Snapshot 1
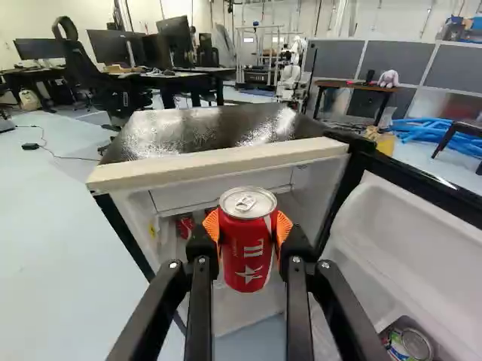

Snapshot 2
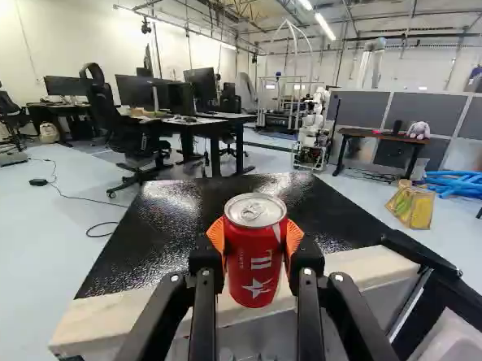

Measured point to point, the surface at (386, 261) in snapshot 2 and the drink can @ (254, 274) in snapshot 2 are 21 cm apart.
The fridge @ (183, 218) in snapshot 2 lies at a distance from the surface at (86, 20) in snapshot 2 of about 633 cm.
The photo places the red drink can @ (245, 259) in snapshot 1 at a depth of 17 cm.
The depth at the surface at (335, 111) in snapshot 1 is 312 cm.
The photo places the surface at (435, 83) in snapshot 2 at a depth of 573 cm.
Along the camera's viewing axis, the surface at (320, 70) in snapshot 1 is 295 cm out.
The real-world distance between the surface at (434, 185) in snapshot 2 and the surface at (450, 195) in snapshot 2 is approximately 22 cm.
